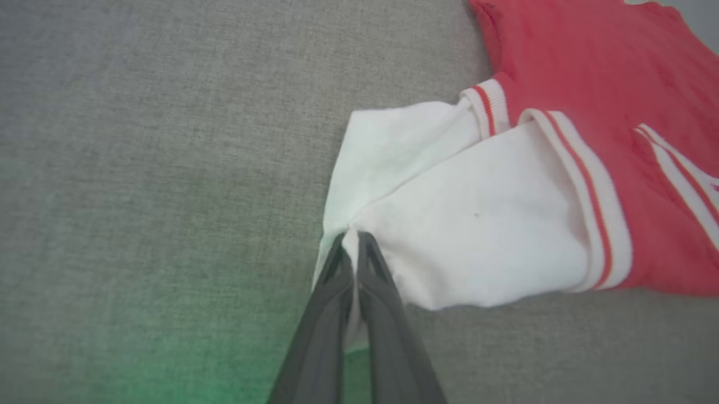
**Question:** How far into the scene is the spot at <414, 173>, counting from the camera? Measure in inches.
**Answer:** Roughly 4.2 inches.

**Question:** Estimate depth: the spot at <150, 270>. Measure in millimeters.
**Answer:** Looks like 83 millimeters.

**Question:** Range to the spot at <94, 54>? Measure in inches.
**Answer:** Approximately 4.2 inches.

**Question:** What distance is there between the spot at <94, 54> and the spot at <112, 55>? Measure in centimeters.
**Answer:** About 0.7 centimeters apart.

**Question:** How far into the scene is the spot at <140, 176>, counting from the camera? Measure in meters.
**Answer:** I'd estimate 0.091 meters.

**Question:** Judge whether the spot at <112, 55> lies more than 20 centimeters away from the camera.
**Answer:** No

